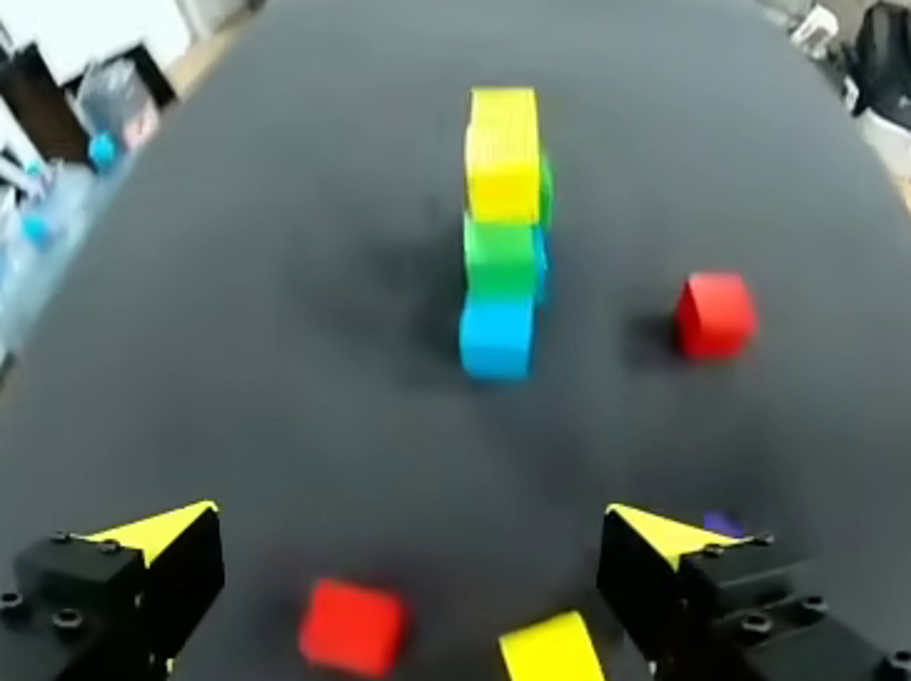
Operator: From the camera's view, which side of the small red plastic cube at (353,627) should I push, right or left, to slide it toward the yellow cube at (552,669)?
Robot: left
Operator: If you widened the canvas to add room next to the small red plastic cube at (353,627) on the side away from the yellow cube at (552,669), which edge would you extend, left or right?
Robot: left
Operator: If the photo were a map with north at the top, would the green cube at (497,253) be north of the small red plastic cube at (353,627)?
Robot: yes
